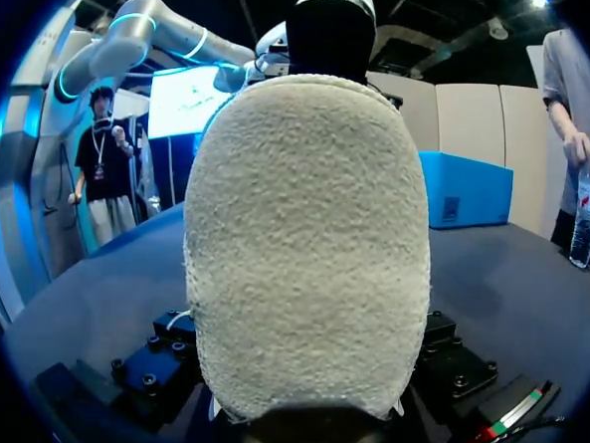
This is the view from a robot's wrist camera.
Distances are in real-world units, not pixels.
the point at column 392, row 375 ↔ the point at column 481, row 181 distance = 455 mm
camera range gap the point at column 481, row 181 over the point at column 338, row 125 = 247 mm
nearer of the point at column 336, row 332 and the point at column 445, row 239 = The point at column 336, row 332
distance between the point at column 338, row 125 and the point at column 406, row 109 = 2344 mm
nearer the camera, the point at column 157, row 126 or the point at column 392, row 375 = The point at column 392, row 375
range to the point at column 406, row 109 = 1740 mm
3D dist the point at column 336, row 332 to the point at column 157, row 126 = 1945 mm
